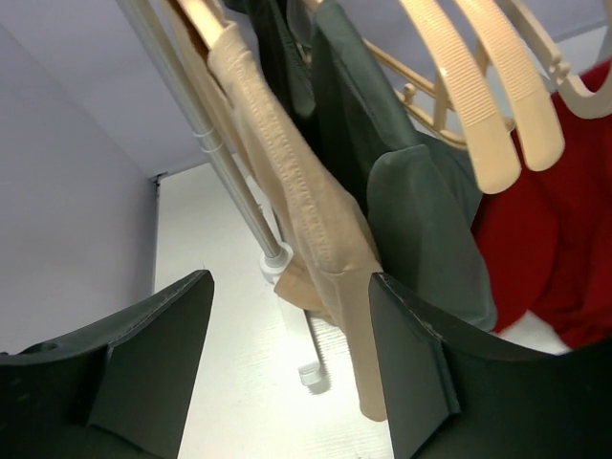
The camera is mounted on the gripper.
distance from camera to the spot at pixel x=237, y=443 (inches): 18.2
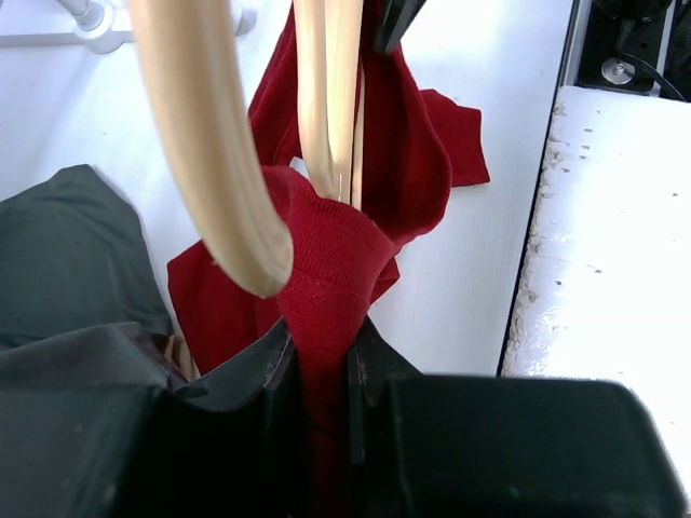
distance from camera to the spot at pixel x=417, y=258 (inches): 16.2
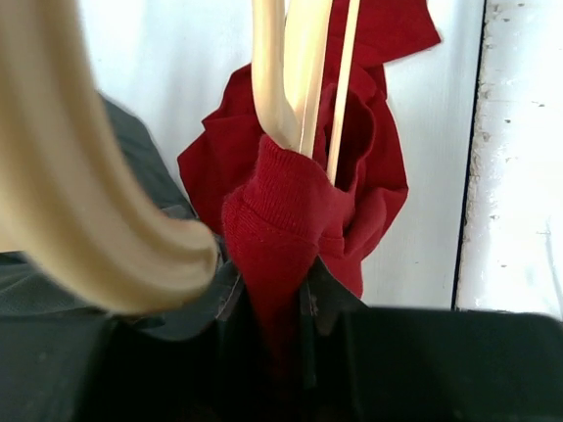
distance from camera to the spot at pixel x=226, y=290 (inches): 3.8
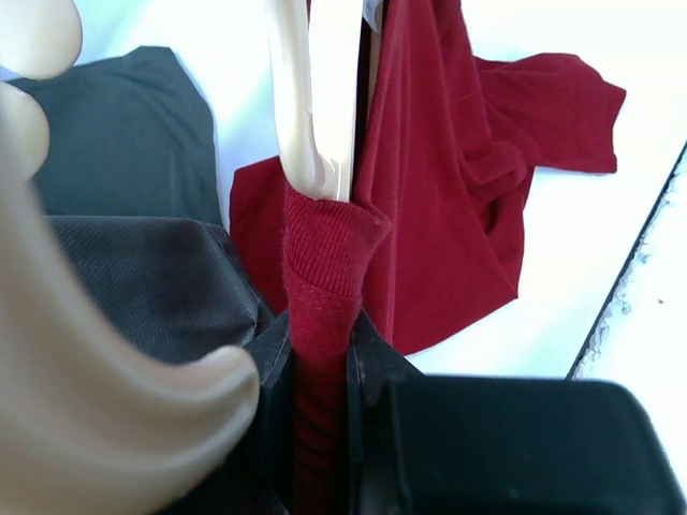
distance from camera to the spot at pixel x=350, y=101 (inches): 4.0
